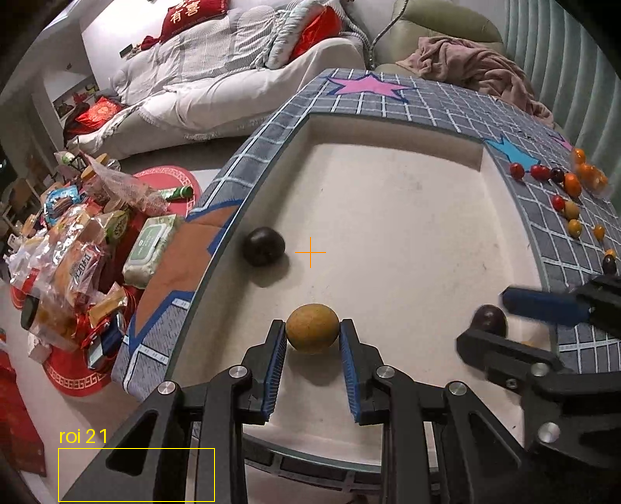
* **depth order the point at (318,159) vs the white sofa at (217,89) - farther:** white sofa at (217,89)
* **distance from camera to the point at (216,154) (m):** 1.22
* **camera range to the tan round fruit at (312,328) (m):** 0.11
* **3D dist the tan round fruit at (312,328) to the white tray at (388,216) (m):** 0.11
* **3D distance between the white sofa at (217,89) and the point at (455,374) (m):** 1.32
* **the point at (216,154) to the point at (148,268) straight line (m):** 1.13
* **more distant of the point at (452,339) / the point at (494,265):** point at (494,265)
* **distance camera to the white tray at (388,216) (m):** 0.18
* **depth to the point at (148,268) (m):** 0.34
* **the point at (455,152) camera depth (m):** 0.21
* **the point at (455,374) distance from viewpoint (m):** 0.11
